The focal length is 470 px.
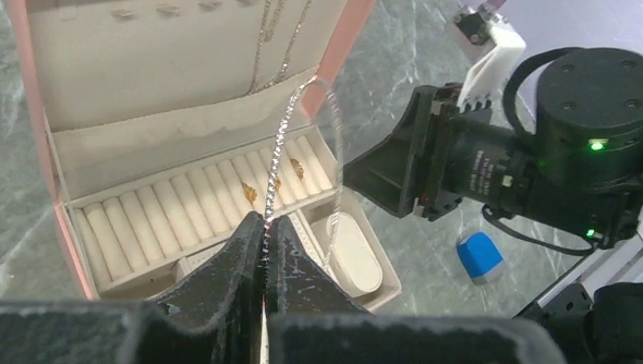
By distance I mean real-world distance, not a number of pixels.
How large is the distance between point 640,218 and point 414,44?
0.440 metres

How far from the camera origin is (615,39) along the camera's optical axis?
0.674 m

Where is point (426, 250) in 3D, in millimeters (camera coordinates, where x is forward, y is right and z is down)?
(544, 118, 77)

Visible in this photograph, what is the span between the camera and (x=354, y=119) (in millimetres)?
569

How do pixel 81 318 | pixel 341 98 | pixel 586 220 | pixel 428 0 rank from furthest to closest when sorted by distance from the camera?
pixel 428 0
pixel 341 98
pixel 586 220
pixel 81 318

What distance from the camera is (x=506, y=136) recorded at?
0.329 meters

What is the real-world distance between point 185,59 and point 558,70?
0.718 ft

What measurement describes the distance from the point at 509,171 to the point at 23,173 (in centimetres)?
37.8

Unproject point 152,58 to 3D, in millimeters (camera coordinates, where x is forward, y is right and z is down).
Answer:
(277, -103, -75)

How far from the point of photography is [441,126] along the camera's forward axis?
0.328 meters

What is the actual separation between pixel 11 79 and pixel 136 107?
185 millimetres

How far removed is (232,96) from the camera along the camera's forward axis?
1.181ft

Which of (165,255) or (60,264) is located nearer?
(165,255)

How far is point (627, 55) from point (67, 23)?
286mm

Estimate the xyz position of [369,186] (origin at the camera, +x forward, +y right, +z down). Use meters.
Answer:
(0.389, 0.039, 0.004)

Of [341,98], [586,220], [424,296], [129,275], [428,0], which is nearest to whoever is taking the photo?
[586,220]

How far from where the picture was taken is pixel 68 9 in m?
0.216

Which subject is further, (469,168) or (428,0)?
(428,0)

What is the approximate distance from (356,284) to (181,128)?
0.608 feet

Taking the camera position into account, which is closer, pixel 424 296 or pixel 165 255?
pixel 165 255

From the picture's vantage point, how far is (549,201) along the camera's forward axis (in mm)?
307

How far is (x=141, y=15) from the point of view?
24.6cm

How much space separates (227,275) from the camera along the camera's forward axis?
9.3 cm
